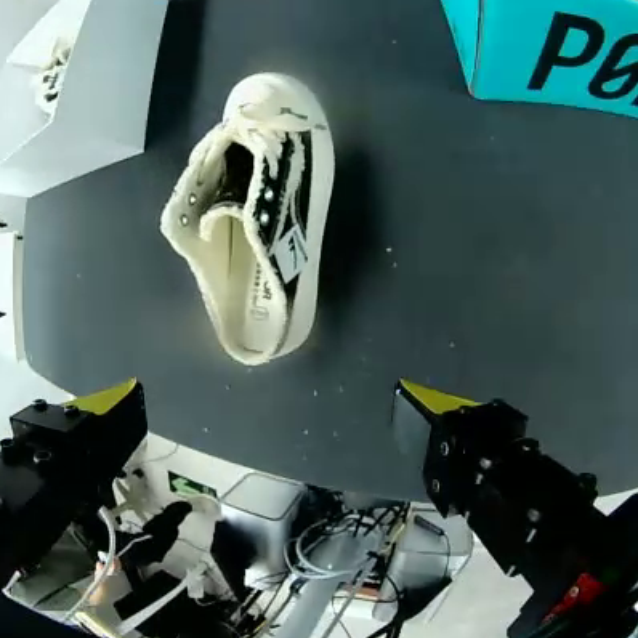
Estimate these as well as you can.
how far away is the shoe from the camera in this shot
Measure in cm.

21.1

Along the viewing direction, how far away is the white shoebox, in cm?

29.1

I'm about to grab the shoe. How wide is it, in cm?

12.8

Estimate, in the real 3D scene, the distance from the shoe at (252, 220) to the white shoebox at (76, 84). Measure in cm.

28.4

